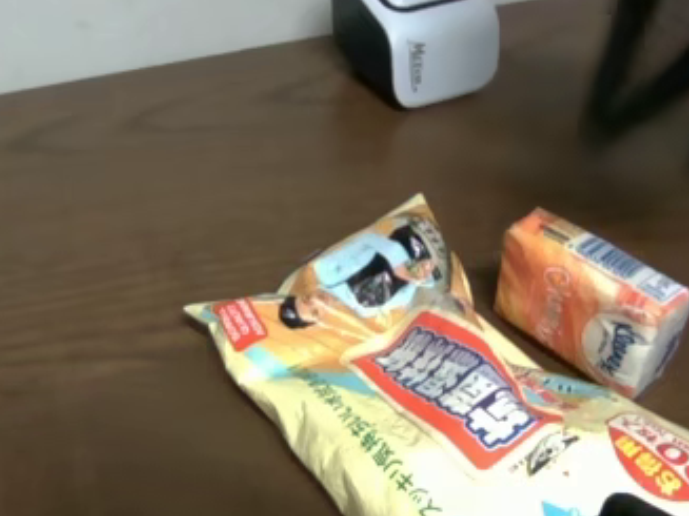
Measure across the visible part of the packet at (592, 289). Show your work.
Real size ≈ 5.2 cm
Opposite edges: (556, 352), (616, 248)
Apparent size = sqrt((616 - 556)^2 + (352 - 248)^2) = 120 px
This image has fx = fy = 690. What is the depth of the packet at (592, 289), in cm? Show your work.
Distance = focal length * real size / apparent size = 690 * 5.2 / 120 = 29.9 cm
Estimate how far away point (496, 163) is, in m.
0.43
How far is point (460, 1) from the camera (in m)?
0.47
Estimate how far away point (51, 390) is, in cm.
31.6
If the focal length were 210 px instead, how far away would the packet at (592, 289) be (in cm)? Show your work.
Distance = focal length * real size / apparent size = 210 * 5.2 / 120 = 9.1 cm
